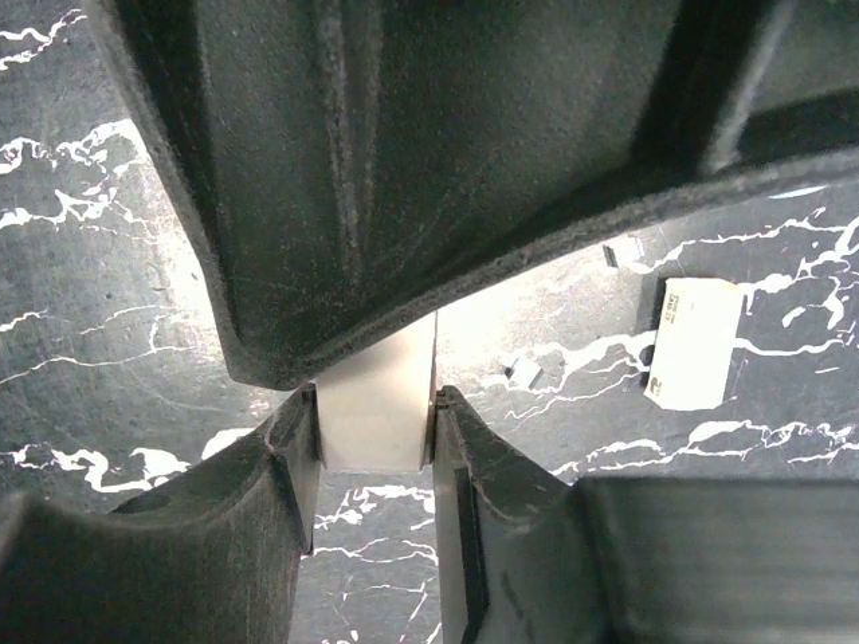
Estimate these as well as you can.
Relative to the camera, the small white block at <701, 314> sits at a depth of 9.4 in.
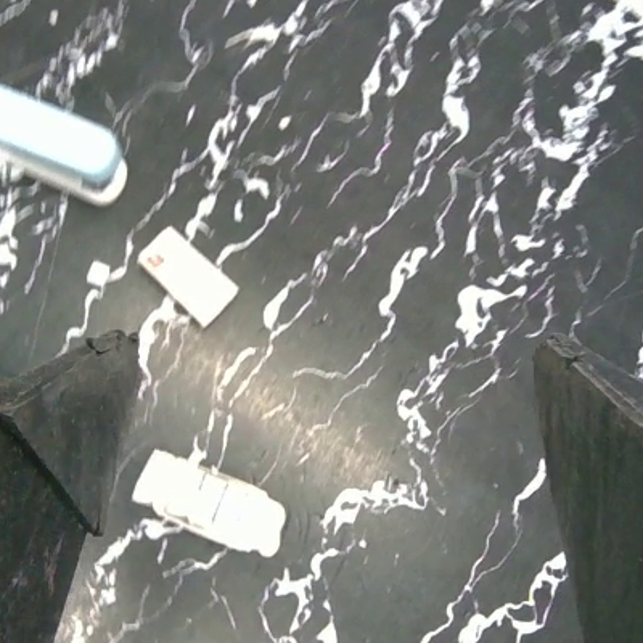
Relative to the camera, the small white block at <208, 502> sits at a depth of 15.0 in.
